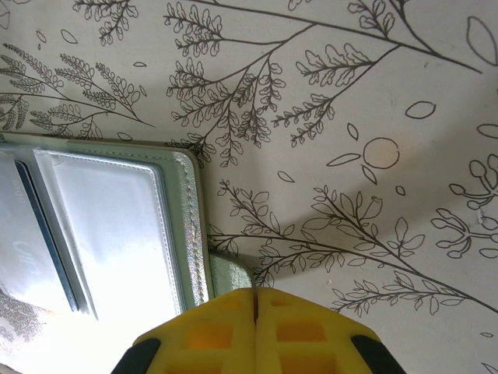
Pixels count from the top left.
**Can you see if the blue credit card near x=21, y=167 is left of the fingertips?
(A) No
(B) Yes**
(B) Yes

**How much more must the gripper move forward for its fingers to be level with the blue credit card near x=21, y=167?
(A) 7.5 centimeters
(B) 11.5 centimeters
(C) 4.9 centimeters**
(C) 4.9 centimeters

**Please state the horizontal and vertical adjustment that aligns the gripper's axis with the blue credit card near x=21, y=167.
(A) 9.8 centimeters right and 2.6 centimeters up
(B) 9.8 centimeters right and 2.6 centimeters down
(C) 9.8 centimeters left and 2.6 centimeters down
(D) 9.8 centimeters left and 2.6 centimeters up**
(D) 9.8 centimeters left and 2.6 centimeters up

